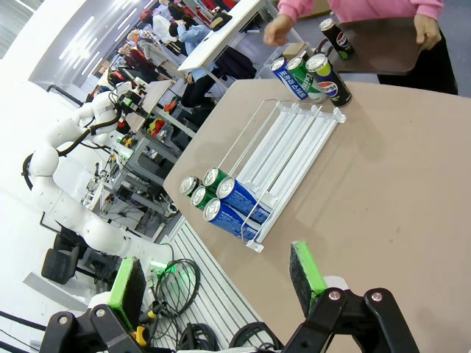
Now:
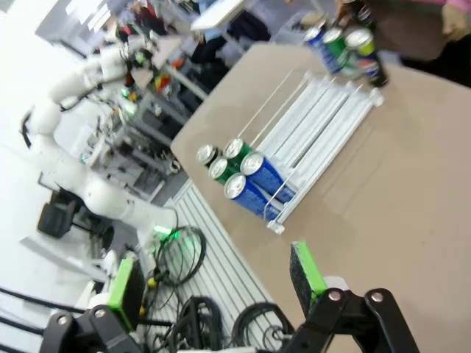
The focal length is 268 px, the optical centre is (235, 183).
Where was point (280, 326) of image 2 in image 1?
[271, 343]
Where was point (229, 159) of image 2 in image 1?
[207, 187]
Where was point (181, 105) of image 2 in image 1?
[175, 147]
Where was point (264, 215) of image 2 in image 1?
[242, 235]
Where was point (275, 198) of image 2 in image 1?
[250, 218]
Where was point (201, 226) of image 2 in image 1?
[195, 259]
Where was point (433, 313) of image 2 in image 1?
[411, 309]
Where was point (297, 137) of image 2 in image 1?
[271, 162]
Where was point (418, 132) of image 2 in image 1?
[380, 139]
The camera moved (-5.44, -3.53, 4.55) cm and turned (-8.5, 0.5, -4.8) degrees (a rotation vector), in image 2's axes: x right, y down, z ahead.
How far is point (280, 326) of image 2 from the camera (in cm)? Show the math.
In image 1: (271, 343)
Lens distortion: too large to triangulate
Depth by eye ~ 58.3 cm
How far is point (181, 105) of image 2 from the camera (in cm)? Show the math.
In image 1: (175, 147)
Lens distortion: small
With the camera's turn undone = (175, 147) rotated by (8.5, -0.5, 4.8) degrees = (176, 100)
Parallax in x = 176 - 181 = -5 px, too small to triangulate
Depth by eye ~ 319.4 cm
